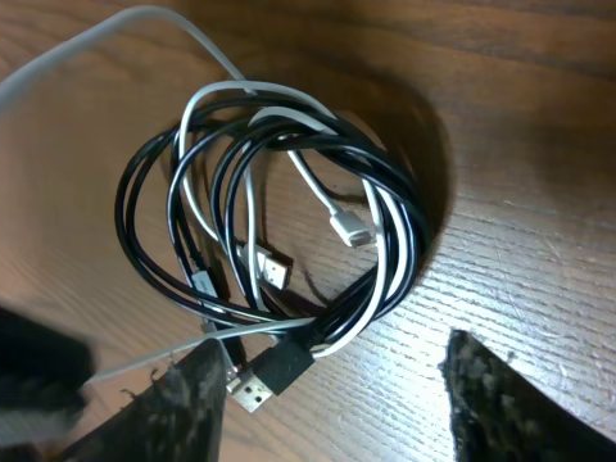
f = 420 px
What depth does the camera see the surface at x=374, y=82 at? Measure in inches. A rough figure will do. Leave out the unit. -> 6
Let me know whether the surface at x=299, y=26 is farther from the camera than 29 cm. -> nope
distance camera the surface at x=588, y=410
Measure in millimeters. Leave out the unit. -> 129
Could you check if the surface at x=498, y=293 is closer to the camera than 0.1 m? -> nope
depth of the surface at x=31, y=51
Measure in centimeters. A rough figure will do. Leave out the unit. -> 30
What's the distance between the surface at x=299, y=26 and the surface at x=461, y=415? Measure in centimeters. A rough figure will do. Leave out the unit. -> 15
